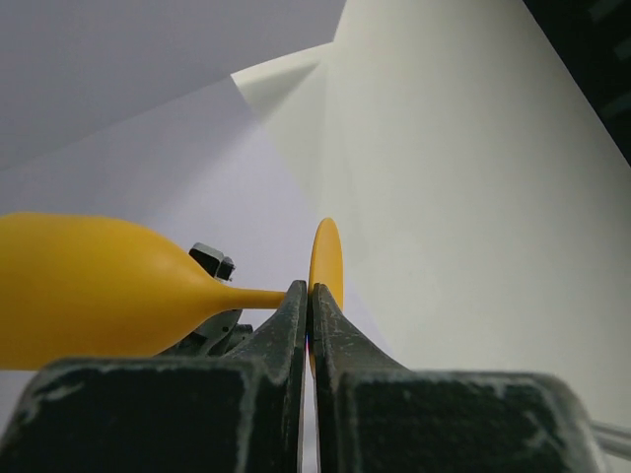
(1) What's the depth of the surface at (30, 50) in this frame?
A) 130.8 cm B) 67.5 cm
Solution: B) 67.5 cm
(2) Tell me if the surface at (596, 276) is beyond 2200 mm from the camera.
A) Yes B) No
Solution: B) No
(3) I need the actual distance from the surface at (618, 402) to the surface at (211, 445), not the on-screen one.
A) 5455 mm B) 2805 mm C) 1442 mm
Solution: C) 1442 mm
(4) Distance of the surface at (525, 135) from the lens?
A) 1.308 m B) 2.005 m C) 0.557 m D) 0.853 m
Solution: A) 1.308 m
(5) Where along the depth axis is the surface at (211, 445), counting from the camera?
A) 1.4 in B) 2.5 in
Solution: A) 1.4 in
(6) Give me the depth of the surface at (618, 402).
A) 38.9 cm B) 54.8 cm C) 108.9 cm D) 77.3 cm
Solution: C) 108.9 cm
